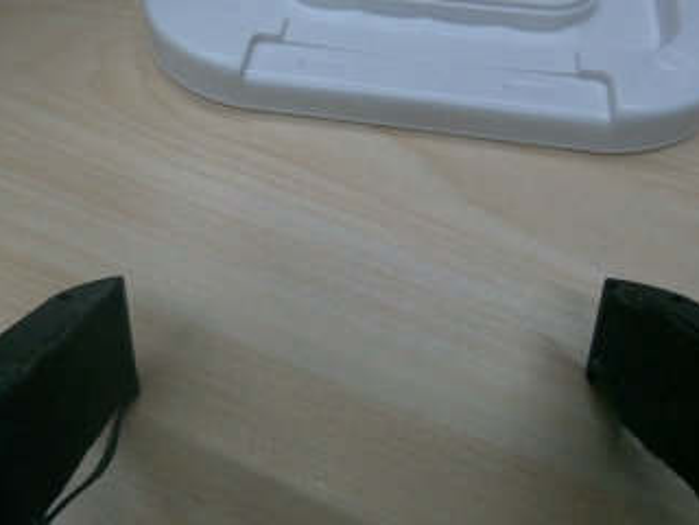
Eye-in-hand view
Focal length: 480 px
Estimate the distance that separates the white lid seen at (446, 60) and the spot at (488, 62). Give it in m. They're about 0.013 metres apart.
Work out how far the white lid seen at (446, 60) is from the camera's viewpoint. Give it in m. The depth is 0.127 metres.
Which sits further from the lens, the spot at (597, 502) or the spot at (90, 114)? The spot at (90, 114), it's more distant.
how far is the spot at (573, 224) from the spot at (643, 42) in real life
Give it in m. About 0.063 metres.
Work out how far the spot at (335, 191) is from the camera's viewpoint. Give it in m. 0.118 metres.
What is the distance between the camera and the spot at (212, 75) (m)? Estimated at 0.122 metres.
